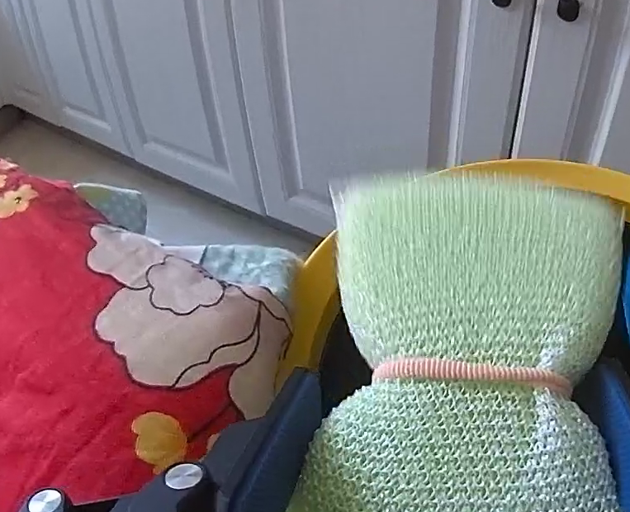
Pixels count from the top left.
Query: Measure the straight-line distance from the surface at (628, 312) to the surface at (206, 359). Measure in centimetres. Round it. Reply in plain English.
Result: Taking depth into account, the surface at (628, 312) and the surface at (206, 359) are 15 centimetres apart.
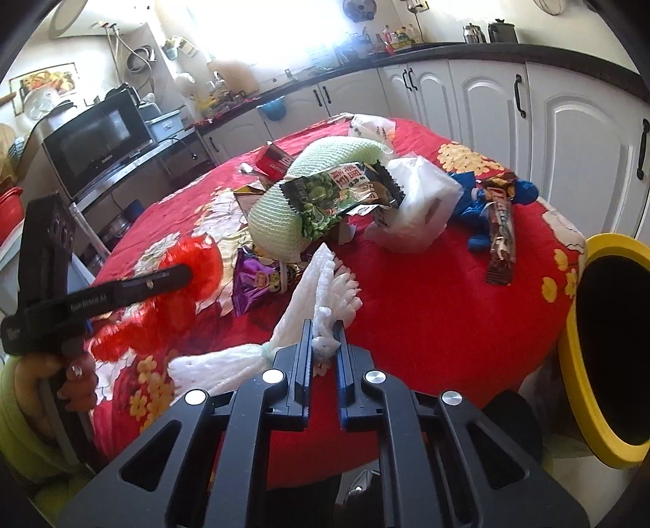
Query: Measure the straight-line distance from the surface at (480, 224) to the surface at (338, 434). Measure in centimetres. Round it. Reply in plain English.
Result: Taking depth into account, the surface at (480, 224) and the surface at (338, 434) are 17 centimetres apart.
